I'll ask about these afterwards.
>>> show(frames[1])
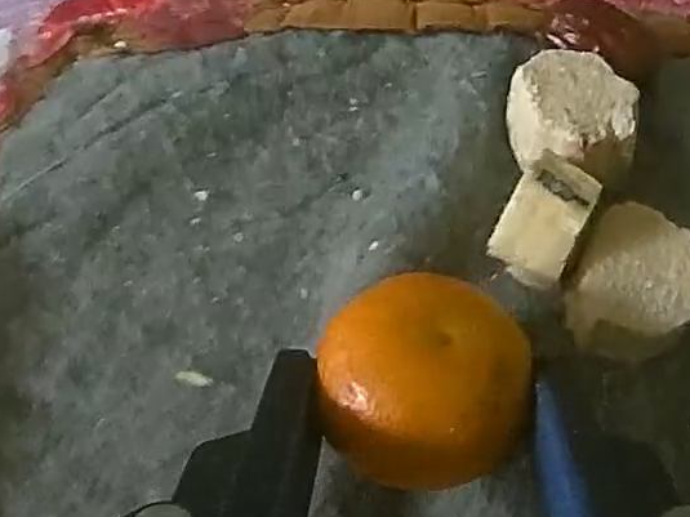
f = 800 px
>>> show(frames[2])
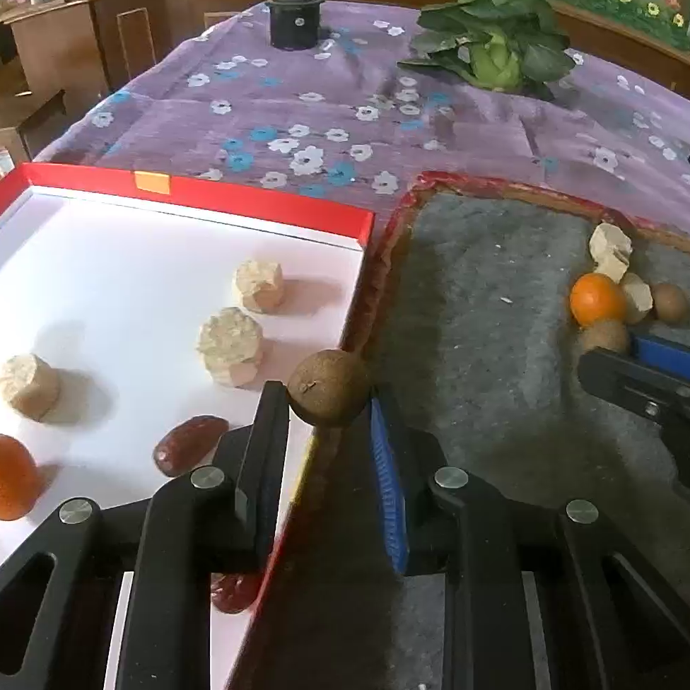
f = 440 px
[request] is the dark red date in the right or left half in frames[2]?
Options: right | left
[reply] left
